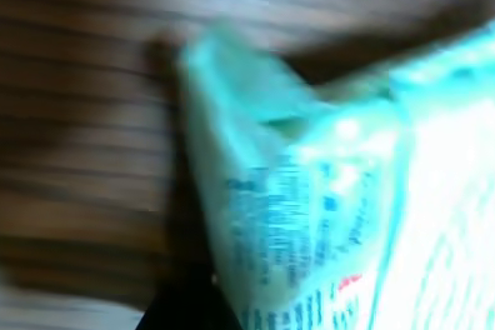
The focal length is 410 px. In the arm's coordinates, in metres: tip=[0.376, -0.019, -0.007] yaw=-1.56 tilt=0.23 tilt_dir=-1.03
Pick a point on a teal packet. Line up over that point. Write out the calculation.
Teal packet: pixel (393, 181)
Going straight down, the gripper lands at: (184, 296)
Gap right in the image ≈ 0.048 m
Gap up in the image ≈ 0.028 m
Image right, in the arm's axes = (cos(yaw), sin(yaw)) = (cos(-1.56), sin(-1.56)) = (0.011, -1.000)
Image up, in the arm's axes = (-sin(yaw), cos(yaw)) = (1.000, 0.011)
Move = gap right × image right + gap up × image up = 0.048 × (0.011, -1.000) + 0.028 × (1.000, 0.011) = (0.029, -0.048) m
Target = tip + move = (0.376, -0.019) + (0.029, -0.048) = (0.405, -0.067) m
Distance to move = √(0.029² + (-0.048)²) = 0.056 m
Lined up before the move (within 0.02 m)? 0.056 ≥ 0.02, so no
